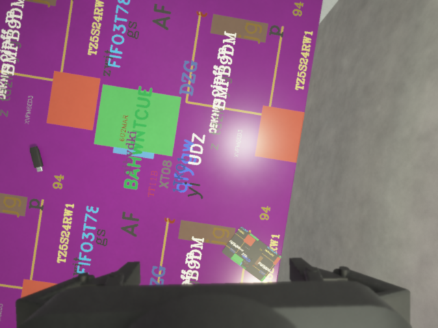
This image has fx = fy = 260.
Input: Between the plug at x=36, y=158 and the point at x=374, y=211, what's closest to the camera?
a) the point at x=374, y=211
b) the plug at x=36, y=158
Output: b)
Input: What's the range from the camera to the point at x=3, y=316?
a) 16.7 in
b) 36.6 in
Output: a)
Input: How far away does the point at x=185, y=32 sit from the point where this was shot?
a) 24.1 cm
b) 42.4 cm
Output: b)
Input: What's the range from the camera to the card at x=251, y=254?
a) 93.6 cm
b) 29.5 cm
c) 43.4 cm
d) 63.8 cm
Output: c)
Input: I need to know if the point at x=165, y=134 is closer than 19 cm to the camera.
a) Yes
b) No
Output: b)
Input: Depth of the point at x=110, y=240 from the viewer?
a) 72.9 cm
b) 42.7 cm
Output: b)
